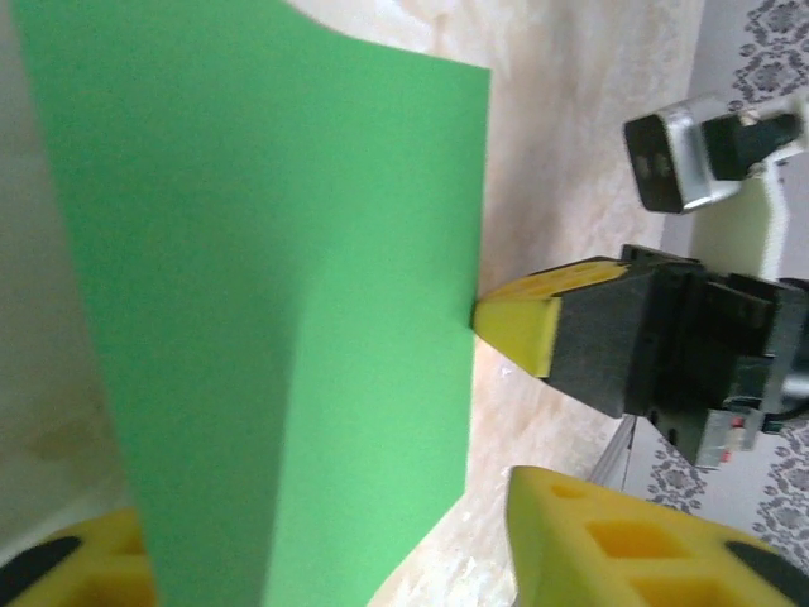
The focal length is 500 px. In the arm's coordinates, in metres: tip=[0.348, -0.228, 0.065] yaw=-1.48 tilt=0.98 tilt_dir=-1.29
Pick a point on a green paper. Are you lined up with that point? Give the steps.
Green paper: pixel (268, 176)
Spot straight below the gripper: (233, 414)
Error right in the picture ≈ 0.015 m
Error up in the picture ≈ 0.056 m
Picture right, in the arm's axes = (cos(yaw), sin(yaw)) = (cos(-1.48), sin(-1.48)) = (0.091, -0.996)
Picture up, in the arm's axes = (-sin(yaw), cos(yaw)) = (0.996, 0.091)
Move = error right × picture right + error up × picture up = 0.015 × (0.091, -0.996) + 0.056 × (0.996, 0.091) = (0.057, -0.010) m
Target = tip + move = (0.348, -0.228) + (0.057, -0.010) = (0.405, -0.238) m
Length of the move = √(0.057² + (-0.010)²) = 0.058 m
Lined up (within 0.02 m)? 0.058 ≥ 0.02, so no
